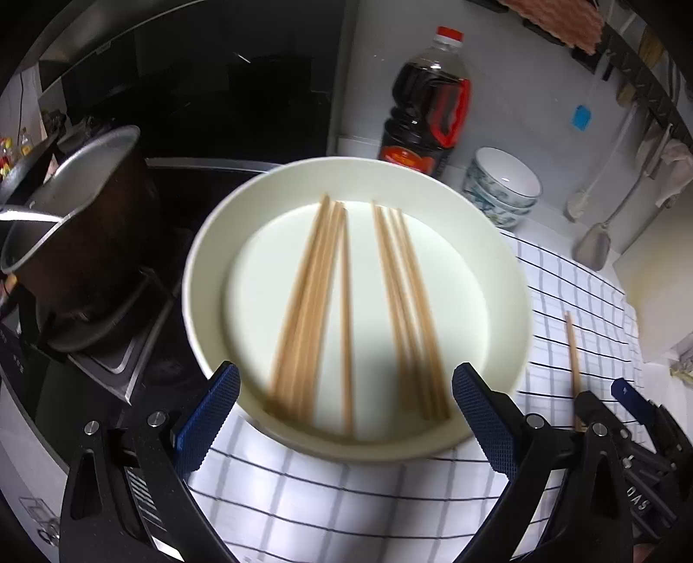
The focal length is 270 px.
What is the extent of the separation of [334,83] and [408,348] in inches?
12.62

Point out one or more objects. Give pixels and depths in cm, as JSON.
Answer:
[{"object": "white plate", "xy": [203, 269], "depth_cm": 19.4}, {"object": "stove", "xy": [143, 347], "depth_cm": 20.6}, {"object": "checked cloth", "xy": [325, 498], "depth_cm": 16.4}]

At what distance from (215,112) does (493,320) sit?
0.468 meters

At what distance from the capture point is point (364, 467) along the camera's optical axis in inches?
7.21

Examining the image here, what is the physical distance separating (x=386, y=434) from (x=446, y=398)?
0.060 metres

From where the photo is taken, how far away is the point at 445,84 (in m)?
0.223

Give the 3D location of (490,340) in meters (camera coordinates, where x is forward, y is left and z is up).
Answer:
(0.234, -0.143, -0.050)

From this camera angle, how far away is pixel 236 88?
27.1cm

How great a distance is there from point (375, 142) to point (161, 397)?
1.511 feet

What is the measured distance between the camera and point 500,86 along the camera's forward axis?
263 mm

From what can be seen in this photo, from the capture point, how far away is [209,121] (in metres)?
0.317

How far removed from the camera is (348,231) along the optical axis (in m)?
0.287

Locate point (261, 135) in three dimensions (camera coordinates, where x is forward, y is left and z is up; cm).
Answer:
(33.5, 12.7, 23.1)

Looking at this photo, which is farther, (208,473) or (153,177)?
(153,177)

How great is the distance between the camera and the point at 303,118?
0.308 meters

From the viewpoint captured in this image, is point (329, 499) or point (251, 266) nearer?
point (329, 499)

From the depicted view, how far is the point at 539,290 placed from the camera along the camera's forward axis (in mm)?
321

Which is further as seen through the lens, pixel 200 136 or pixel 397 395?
pixel 200 136
